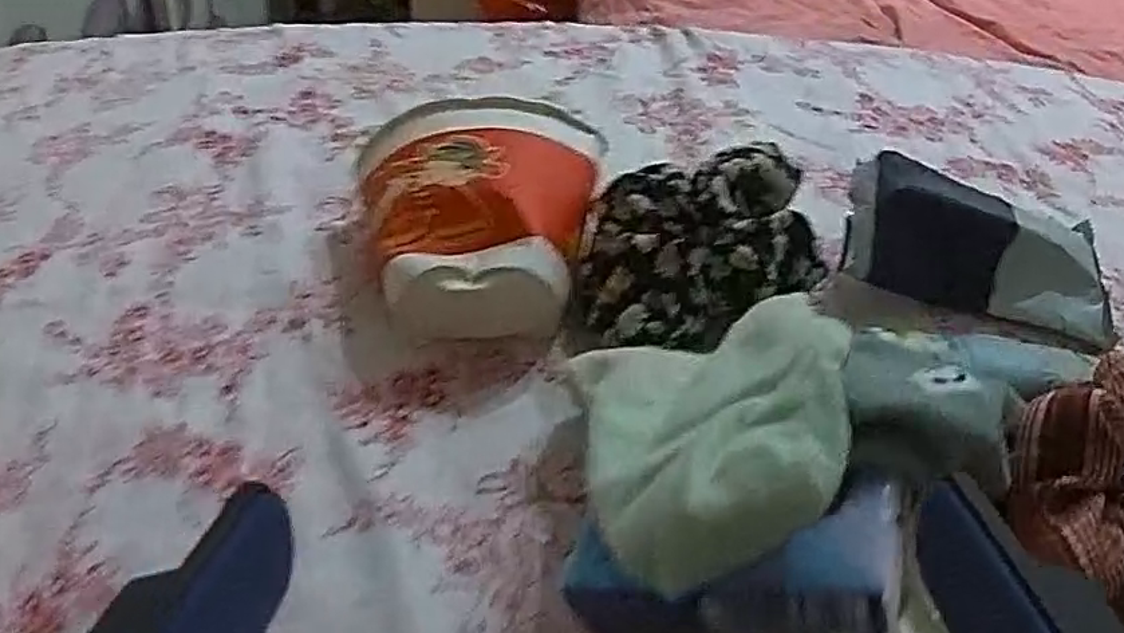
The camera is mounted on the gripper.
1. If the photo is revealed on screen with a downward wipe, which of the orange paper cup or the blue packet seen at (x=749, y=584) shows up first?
The orange paper cup
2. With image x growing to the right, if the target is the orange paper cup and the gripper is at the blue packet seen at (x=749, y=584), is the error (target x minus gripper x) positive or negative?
Negative
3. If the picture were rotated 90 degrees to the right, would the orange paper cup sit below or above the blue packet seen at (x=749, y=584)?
Above
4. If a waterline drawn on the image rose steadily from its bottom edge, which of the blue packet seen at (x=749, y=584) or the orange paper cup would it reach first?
The blue packet
